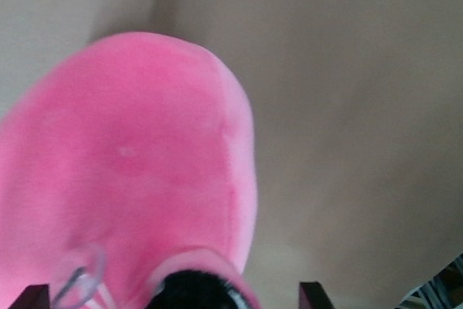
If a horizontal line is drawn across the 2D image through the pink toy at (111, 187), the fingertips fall below it.
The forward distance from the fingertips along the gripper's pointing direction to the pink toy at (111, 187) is 114mm.
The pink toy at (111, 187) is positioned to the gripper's left.
